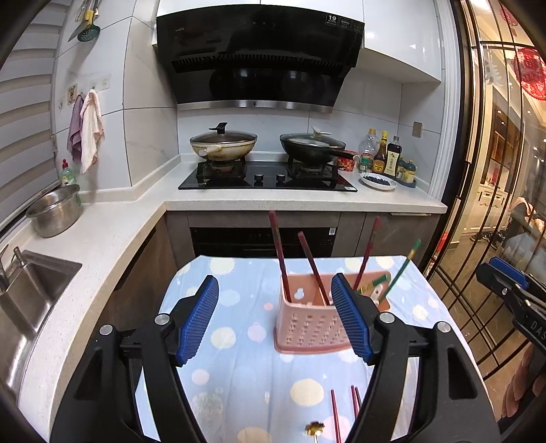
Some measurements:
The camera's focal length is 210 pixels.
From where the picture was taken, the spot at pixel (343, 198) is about 30.9 inches away.
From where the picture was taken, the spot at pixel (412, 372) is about 9.8 inches away.
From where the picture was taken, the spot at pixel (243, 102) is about 39.7 inches away.
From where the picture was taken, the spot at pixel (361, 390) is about 9.5 inches away.
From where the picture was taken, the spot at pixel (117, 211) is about 23.8 inches away.
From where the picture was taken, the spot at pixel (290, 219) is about 31.0 inches away.
